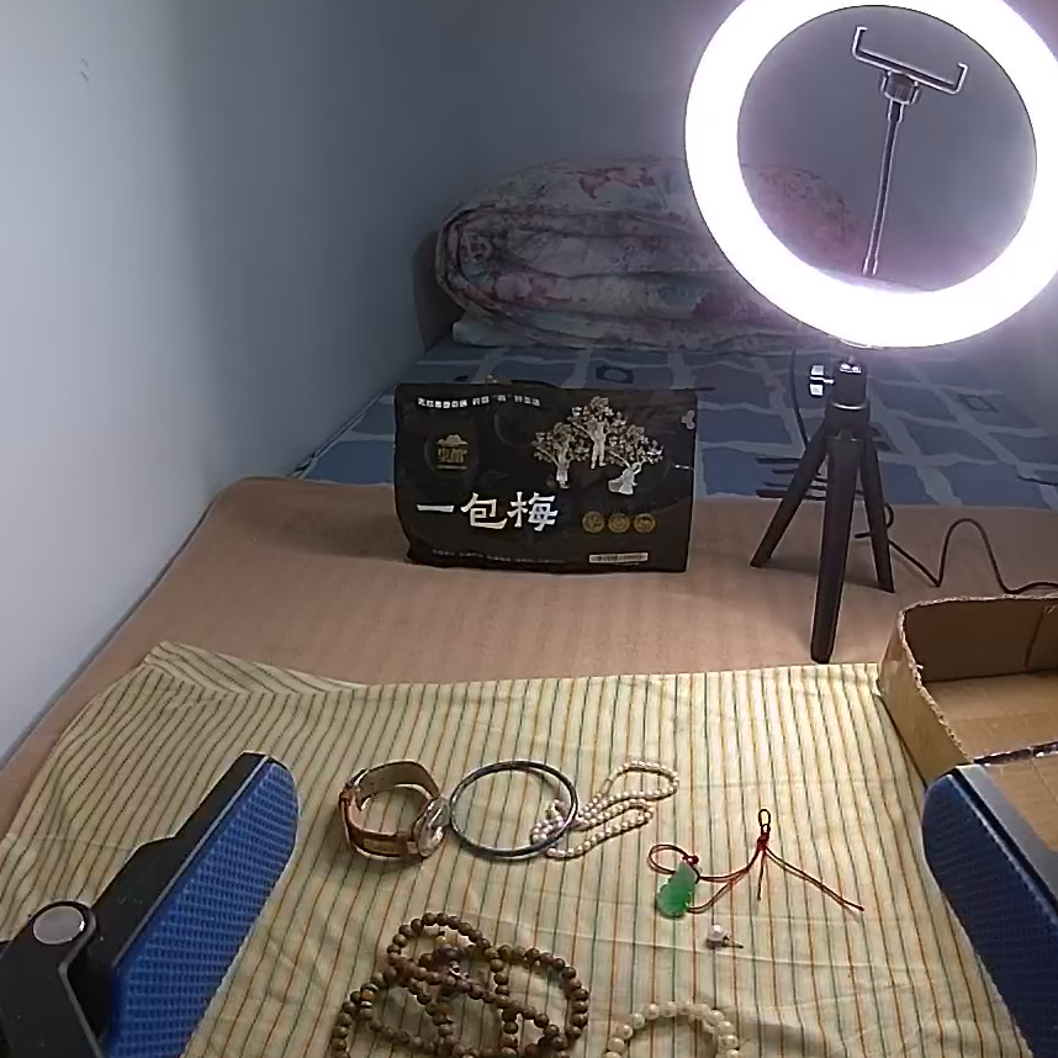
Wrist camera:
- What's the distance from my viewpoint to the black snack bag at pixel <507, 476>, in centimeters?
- 59.0 cm
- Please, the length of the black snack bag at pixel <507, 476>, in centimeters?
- 23.5 cm
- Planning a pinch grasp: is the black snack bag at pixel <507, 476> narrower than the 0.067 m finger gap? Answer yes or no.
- No
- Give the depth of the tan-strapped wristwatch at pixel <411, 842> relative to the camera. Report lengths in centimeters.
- 35.5 cm
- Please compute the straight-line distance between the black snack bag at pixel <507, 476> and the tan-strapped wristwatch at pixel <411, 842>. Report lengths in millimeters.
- 312 mm
